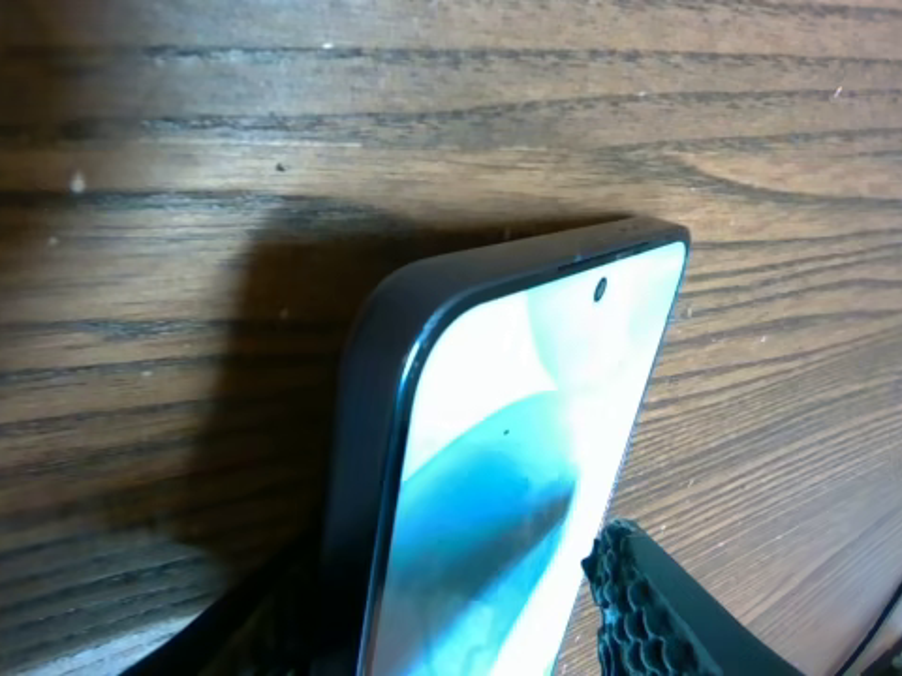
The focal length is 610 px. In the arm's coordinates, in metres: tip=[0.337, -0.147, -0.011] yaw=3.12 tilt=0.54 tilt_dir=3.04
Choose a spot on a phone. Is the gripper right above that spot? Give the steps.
Phone: at (502, 350)
Going straight down, the gripper lands at: (433, 555)
Offset right in the picture ≈ 0.004 m
Offset up in the picture ≈ 0.040 m
Picture right, in the arm's axes = (cos(yaw), sin(yaw)) = (cos(3.12), sin(3.12)) = (-1.000, 0.022)
Picture up, in the arm's axes = (-sin(yaw), cos(yaw)) = (-0.022, -1.000)
Move = offset right × picture right + offset up × picture up = 0.004 × (-1.000, 0.022) + 0.040 × (-0.022, -1.000) = (-0.005, -0.040) m
Goal = tip + move = (0.337, -0.147) + (-0.005, -0.040) = (0.332, -0.187) m
Distance to move = √((-0.005)² + (-0.040)²) = 0.040 m
Lined up (within 0.02 m)? 0.040 ≥ 0.02, so no
